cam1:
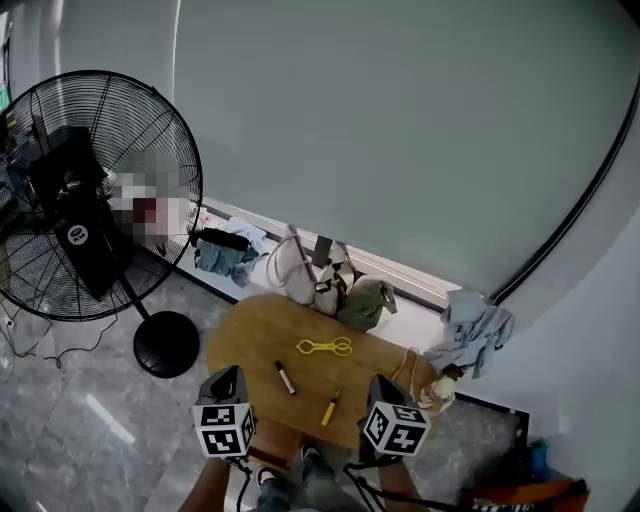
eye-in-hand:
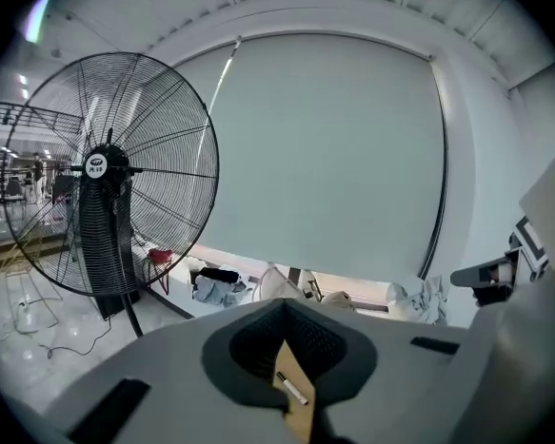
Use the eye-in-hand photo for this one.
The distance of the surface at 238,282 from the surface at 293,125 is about 1023 millimeters.
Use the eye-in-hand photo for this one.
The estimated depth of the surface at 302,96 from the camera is 761 millimeters.
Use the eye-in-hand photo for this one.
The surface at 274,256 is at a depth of 880 millimeters.
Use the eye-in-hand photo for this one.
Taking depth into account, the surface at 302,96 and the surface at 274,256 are 1058 millimeters apart.
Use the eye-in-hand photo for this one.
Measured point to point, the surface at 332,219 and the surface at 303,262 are 321 millimeters apart.
